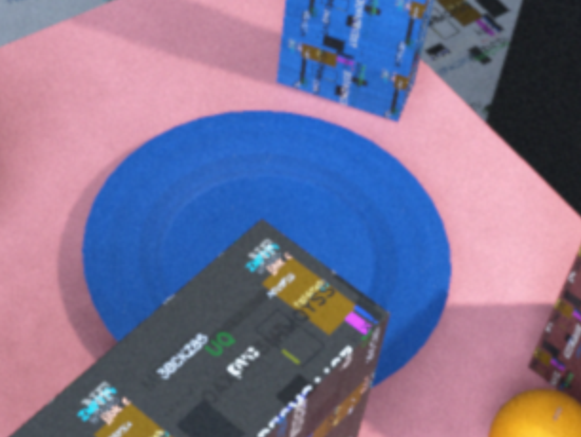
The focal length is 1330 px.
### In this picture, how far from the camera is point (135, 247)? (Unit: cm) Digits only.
80.9

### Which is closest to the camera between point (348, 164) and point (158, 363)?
point (158, 363)

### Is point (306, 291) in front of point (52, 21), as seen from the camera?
yes

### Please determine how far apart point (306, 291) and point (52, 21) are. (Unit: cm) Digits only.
162.2

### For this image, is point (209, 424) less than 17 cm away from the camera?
no

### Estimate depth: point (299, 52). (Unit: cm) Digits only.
88.4

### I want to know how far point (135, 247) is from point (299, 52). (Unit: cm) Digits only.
17.8

